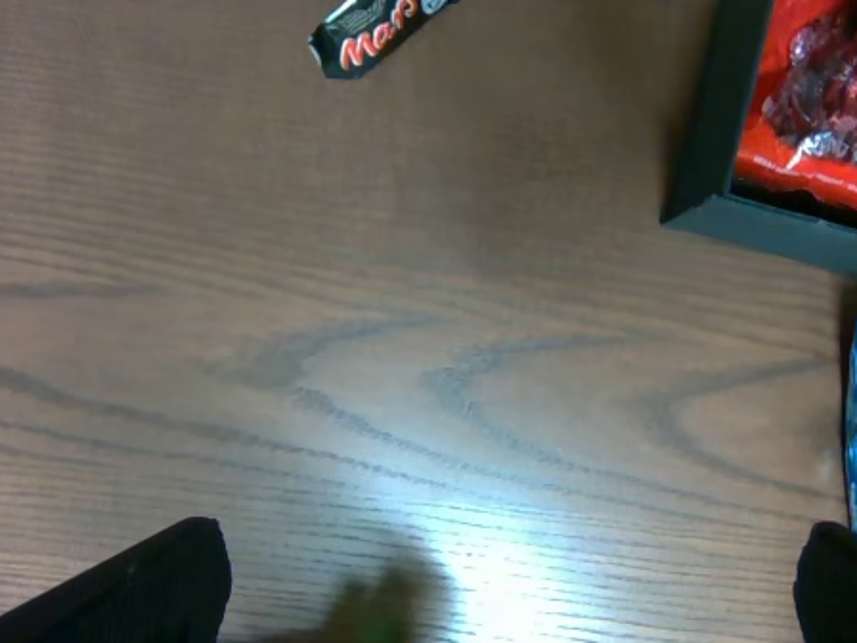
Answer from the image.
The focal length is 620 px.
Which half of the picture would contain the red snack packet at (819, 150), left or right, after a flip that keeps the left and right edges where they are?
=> Right
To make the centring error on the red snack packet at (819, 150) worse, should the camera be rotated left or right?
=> Left
